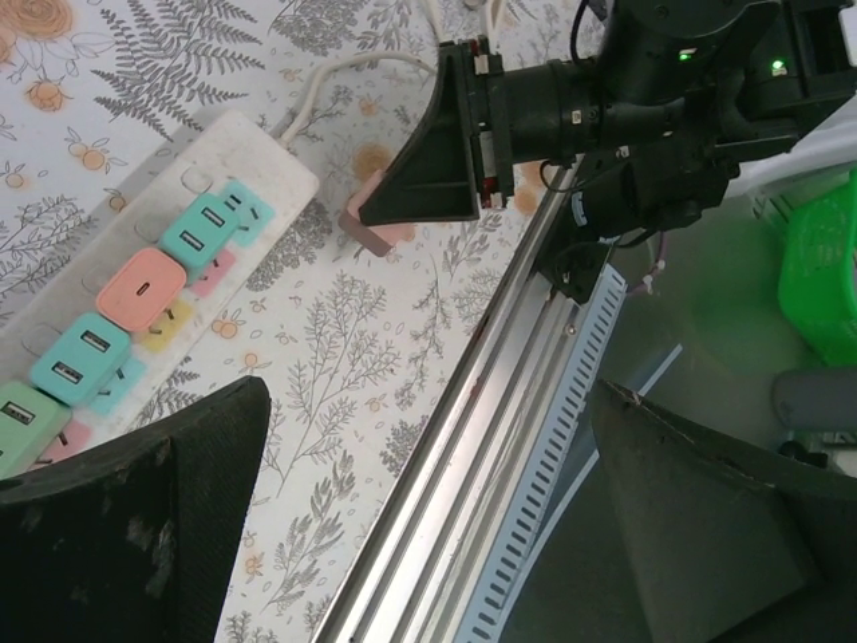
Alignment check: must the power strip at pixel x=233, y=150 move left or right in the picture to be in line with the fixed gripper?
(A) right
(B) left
A

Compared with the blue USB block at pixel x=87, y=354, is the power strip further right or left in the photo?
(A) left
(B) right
B

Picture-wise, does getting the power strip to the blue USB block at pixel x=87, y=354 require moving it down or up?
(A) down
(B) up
A

